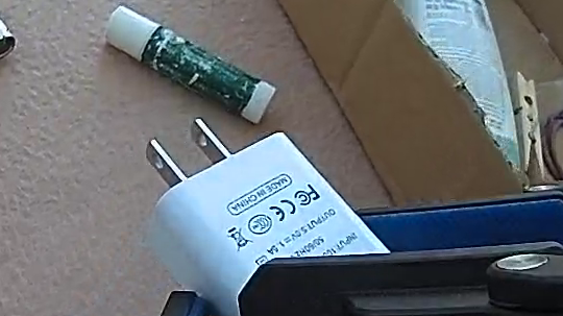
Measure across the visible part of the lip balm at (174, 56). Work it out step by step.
True size ≈ 7.1 cm
Edges: (108, 20), (266, 107)
Size in pixels = √((266 − 108)² + (107 − 20)²) = 180 px
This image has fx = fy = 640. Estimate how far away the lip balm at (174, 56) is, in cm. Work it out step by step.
Depth = focal length × true size / size in pixels = 640 × 7.1 / 180 = 25.2 cm
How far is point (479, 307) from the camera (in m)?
0.081
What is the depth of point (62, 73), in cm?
23.1
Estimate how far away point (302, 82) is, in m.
0.273
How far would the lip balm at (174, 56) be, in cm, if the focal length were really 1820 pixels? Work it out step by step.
Depth = focal length × true size / size in pixels = 1820 × 7.1 / 180 = 71.8 cm
